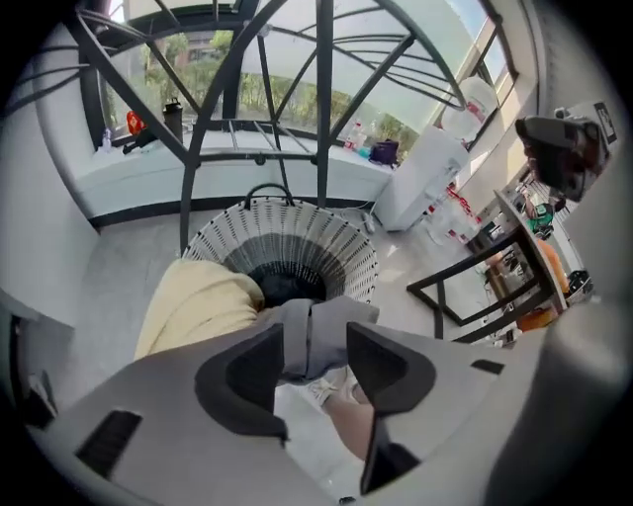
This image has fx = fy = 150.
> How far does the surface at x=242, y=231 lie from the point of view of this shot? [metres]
0.405 m
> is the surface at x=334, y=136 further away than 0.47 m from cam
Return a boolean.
false
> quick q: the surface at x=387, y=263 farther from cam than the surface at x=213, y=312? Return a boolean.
true
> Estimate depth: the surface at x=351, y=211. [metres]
1.176 m
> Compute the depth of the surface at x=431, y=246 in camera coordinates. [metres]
1.315 m
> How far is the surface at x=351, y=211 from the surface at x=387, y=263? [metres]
0.498 m
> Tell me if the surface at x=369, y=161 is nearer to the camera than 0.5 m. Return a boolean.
false
